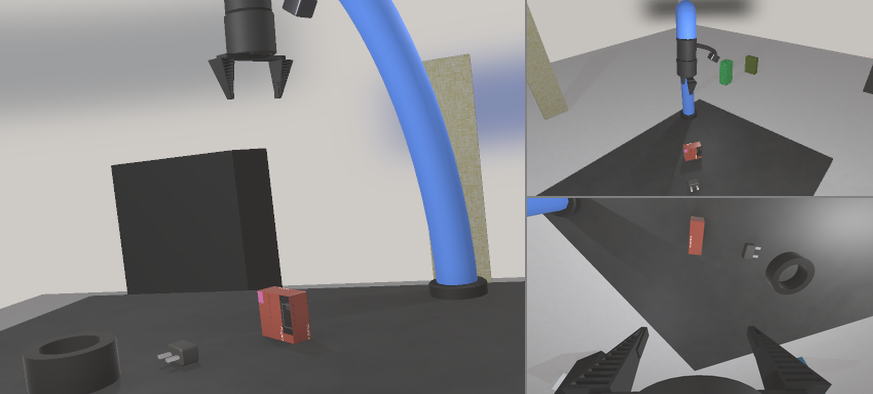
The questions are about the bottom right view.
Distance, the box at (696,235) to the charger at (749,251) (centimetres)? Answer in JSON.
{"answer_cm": 15.2}
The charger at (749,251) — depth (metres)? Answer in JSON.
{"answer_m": 0.402}
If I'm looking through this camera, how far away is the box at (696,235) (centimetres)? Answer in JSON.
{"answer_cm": 33.7}
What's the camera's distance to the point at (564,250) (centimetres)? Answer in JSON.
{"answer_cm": 130.9}
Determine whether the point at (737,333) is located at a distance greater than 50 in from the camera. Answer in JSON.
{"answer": false}
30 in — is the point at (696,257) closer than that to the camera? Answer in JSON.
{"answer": true}
